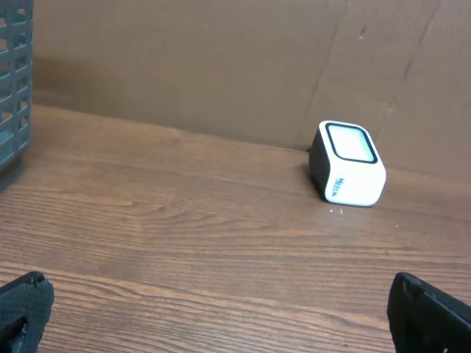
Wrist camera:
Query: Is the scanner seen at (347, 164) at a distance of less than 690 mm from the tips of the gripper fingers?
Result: yep
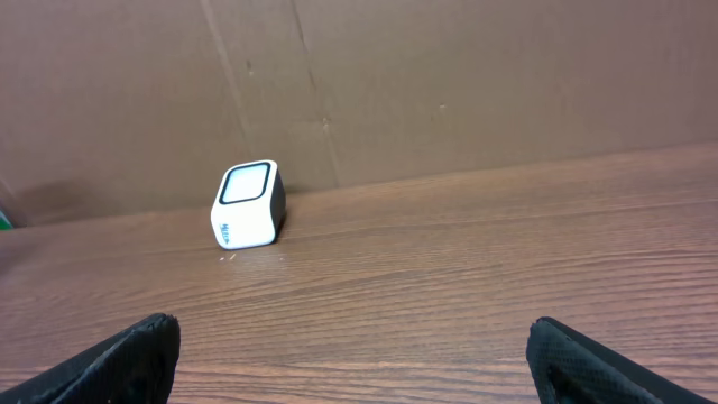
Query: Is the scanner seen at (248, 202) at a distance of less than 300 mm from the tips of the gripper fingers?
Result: nope
